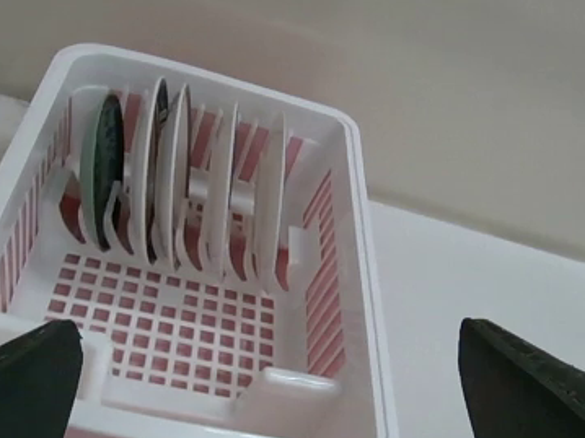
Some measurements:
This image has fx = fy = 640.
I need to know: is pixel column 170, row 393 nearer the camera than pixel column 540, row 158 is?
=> Yes
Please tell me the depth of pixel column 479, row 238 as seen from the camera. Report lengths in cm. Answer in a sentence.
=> Pixel column 479, row 238 is at a depth of 89.8 centimeters.
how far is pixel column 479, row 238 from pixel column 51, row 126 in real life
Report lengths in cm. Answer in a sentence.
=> Pixel column 51, row 126 and pixel column 479, row 238 are 59.2 centimeters apart.
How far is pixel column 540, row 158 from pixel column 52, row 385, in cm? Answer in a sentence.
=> A string stretched from pixel column 540, row 158 to pixel column 52, row 385 would measure 80.5 centimeters.
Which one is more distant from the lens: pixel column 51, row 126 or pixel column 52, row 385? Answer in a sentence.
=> Between pixel column 51, row 126 and pixel column 52, row 385, the one lying at greater depth is pixel column 51, row 126.
